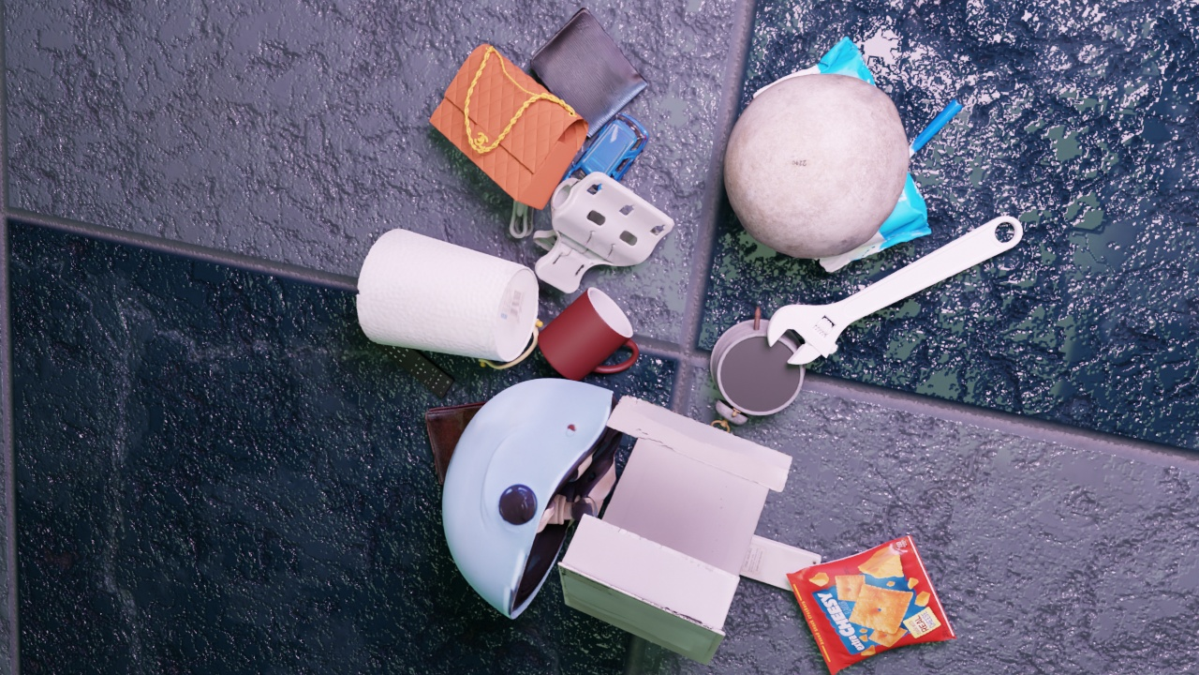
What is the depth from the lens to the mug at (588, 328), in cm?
98.3
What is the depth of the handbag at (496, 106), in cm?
92.9
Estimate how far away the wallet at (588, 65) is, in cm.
94.0
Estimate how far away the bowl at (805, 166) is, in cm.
80.6
